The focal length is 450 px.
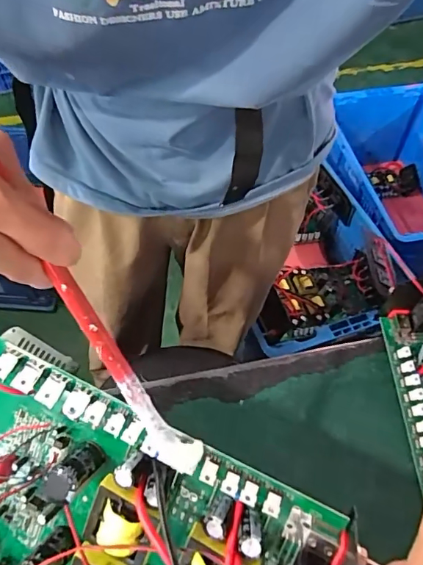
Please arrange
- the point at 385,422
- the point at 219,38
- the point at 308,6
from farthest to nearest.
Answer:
the point at 385,422 > the point at 219,38 > the point at 308,6

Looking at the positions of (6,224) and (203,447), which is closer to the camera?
(6,224)

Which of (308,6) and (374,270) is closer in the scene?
(308,6)

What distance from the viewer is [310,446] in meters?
0.435

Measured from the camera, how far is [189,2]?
0.811ft

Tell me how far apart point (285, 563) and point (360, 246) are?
1.003m

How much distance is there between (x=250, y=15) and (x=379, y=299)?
3.190 feet

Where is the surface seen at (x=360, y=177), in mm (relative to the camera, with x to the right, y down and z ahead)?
(402, -287, 1254)

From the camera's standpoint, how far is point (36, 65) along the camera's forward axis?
299 millimetres

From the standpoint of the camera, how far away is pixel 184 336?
82.6 centimetres

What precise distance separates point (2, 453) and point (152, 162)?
0.280 m

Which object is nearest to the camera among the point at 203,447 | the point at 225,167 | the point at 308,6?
the point at 308,6

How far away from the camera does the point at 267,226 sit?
51.1 centimetres

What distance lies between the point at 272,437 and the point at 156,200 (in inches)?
10.27

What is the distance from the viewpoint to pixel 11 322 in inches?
51.63

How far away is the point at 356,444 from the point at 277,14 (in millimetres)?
377

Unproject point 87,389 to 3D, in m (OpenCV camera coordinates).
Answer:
(-0.091, 0.078, 0.327)

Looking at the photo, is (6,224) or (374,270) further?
(374,270)

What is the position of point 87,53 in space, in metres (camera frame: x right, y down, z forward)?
(-0.080, -0.147, 0.280)

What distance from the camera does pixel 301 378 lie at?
47.9 cm

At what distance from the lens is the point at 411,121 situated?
1560 millimetres

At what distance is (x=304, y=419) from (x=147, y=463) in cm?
19.4

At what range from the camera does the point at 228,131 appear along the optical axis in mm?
394
